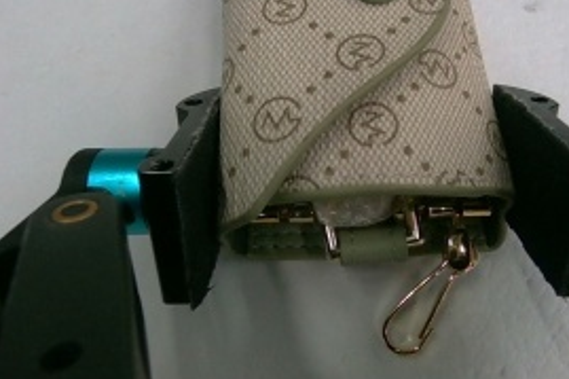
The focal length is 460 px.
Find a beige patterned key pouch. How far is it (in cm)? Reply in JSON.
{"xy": [360, 142], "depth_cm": 7.5}
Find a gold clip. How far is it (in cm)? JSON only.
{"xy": [462, 255], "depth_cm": 9.0}
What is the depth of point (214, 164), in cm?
8.1
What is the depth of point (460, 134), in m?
0.08
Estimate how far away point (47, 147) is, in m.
0.11
